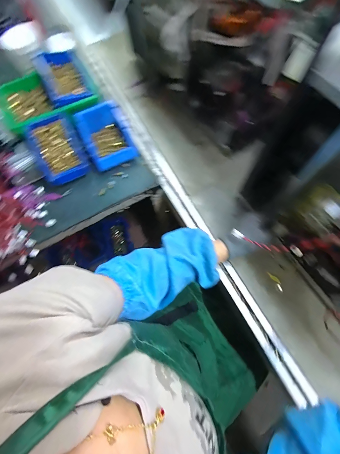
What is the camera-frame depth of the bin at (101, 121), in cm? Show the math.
Edge pixels: (93, 106), (118, 165)
Actual size across the line of sight ≈ 17.4 cm
Size in the image = √((118 - 93)² + (165 - 106)²) = 64 px
Focal length ≈ 210 px
Depth = focal length · actual size / size in the image = 210 · 17.4 / 64 = 57.1 cm
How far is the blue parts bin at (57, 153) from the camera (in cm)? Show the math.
Edge pixels: (41, 118), (72, 181)
Actual size across the line of sight ≈ 18.3 cm
Size in the image = √((72 - 41)² + (181 - 118)²) = 70 px
Depth = focal length · actual size / size in the image = 210 · 18.3 / 70 = 54.9 cm
